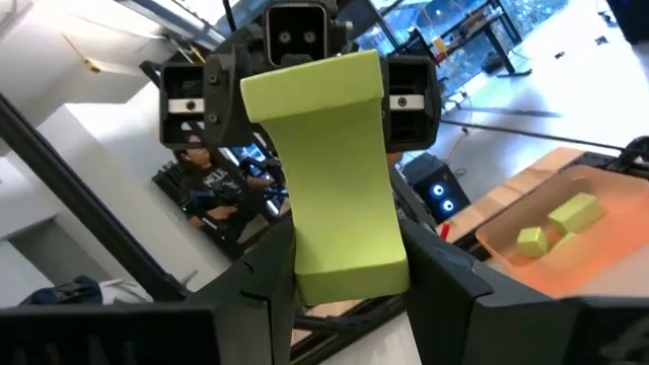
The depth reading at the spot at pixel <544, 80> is three hundred thirty-five centimetres.
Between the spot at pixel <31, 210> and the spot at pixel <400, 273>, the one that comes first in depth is the spot at pixel <400, 273>.
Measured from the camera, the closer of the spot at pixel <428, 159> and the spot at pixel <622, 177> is the spot at pixel <622, 177>.
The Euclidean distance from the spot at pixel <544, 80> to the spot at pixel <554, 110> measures eighty-five centimetres.
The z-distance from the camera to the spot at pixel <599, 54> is three hundred two centimetres.
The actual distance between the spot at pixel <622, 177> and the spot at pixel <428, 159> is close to one hundred eighty-two centimetres.
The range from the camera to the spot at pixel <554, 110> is two hundred seventy centimetres.
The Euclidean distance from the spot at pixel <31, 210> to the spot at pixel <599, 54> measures five hundred ninety-seven centimetres.
